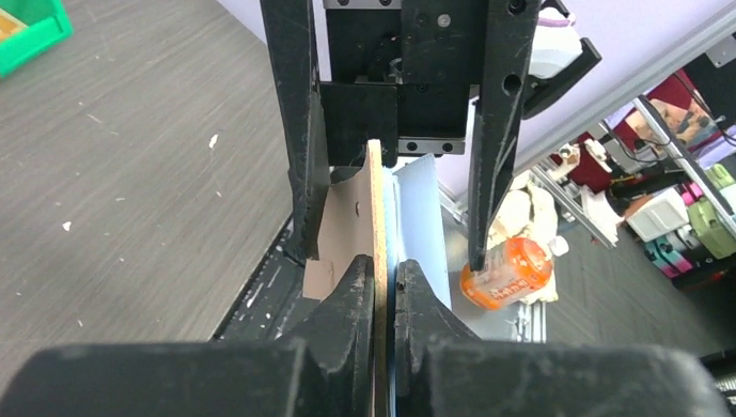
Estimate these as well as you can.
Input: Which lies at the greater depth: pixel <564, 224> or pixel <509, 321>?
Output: Pixel <564, 224>.
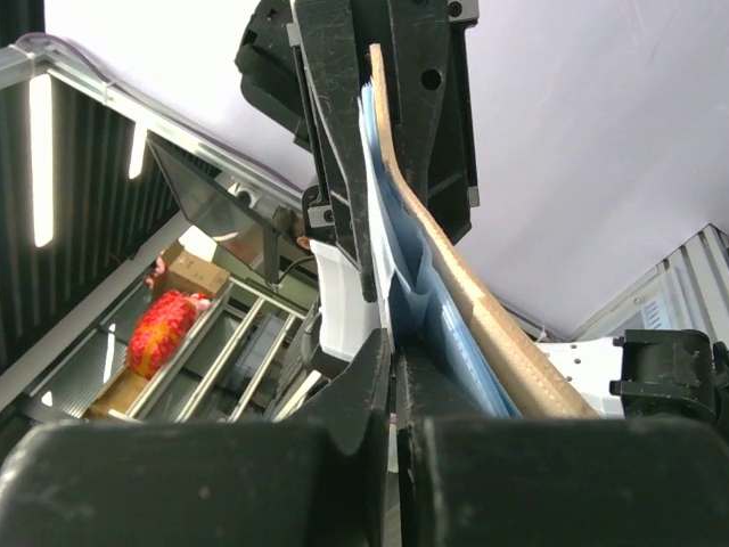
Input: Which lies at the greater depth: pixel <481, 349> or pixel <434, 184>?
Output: Pixel <434, 184>.
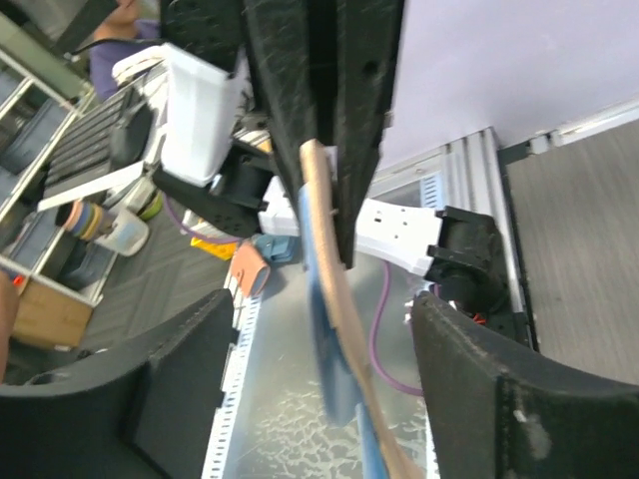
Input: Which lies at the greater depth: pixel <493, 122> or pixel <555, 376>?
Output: Pixel <493, 122>.
